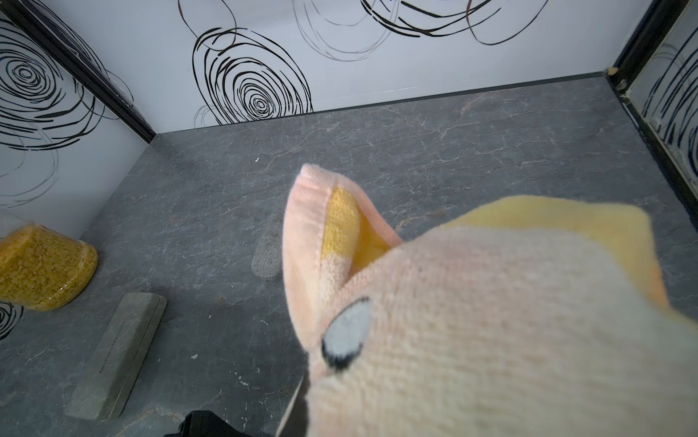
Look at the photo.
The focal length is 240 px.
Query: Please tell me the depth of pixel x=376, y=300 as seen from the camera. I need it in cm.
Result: About 6.2 cm
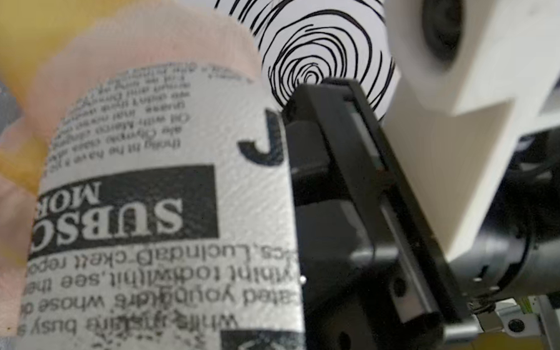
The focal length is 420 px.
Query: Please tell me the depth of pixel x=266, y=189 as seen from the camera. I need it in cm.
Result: About 9.3 cm
